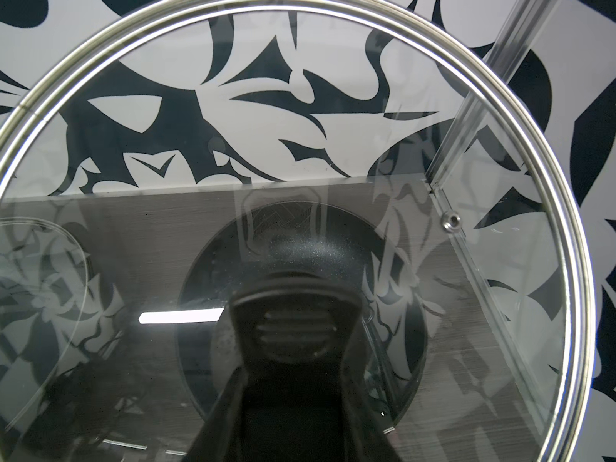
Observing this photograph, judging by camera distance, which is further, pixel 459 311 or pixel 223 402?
pixel 459 311

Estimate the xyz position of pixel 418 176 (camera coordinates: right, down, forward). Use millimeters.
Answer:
(247, -114, 590)

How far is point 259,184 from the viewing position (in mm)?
564

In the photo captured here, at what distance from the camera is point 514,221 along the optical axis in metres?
0.423

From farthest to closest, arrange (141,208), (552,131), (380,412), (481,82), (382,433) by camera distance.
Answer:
(141,208), (552,131), (380,412), (481,82), (382,433)

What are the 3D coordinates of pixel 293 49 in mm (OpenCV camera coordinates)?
(-22, -250, 382)

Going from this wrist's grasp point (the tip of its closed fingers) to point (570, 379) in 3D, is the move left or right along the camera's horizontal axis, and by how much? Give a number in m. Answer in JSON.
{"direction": "right", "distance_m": 0.136}

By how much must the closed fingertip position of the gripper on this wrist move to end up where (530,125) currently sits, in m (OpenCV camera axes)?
(0.117, -0.102, 0.043)

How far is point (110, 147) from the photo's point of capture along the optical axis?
467mm

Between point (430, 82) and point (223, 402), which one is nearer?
point (223, 402)

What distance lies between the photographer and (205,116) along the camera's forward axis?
1.448 ft

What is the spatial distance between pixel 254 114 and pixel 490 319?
1.635 ft

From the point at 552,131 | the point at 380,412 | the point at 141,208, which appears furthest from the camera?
the point at 141,208

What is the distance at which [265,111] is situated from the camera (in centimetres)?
44.6

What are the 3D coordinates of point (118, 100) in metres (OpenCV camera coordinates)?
(-0.307, -0.198, 0.408)

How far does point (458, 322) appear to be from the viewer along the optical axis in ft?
1.369

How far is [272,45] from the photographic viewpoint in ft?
1.232

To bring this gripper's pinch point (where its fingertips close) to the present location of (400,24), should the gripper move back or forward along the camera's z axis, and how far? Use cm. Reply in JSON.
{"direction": "forward", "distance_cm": 3.8}

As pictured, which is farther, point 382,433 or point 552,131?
point 552,131

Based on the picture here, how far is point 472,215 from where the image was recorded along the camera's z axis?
509 millimetres

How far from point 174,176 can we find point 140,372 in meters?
0.342

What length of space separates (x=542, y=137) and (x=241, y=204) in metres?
0.462

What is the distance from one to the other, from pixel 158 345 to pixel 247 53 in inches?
16.70

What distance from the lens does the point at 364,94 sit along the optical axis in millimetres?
443

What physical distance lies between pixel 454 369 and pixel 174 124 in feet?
1.891

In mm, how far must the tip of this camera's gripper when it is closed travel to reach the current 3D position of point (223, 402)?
30

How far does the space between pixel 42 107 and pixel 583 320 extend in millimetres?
284
